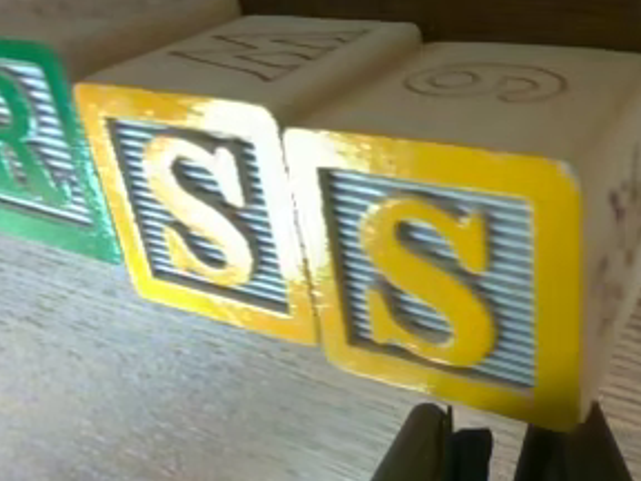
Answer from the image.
Prompt: Please compute the straight-line distance between the spot at pixel (570,41) and the spot at pixel (395,174). (Unit: millimetres) Digits only.
Response: 32

Prompt: In this picture, how far from the camera is the spot at pixel (395,174)? (Unit: millimetres) Digits only.
Response: 67

Prompt: how far is the spot at pixel (479,181) from the spot at pixel (268,317) in real life
(Unit: millimetres) Digits only.
Response: 36

Prompt: Estimate the camera's range to the spot at pixel (479,181). (Unit: millimetres) Digits only.
Response: 62

Prompt: What is the depth value of the spot at pixel (268,317)? (Unit: millimetres) Digits only.
Response: 88

Prompt: In this picture, how far from the camera is the spot at pixel (63,72)? (Unit: millimetres) Digits only.
Response: 88

Prompt: How far back from the lens is the spot at pixel (633,410)? (Unit: millimetres) Digits only.
Response: 103

Prompt: What's the z-distance of the spot at pixel (408,139) from the camera? (Unit: millimetres) Digits only.
Response: 64

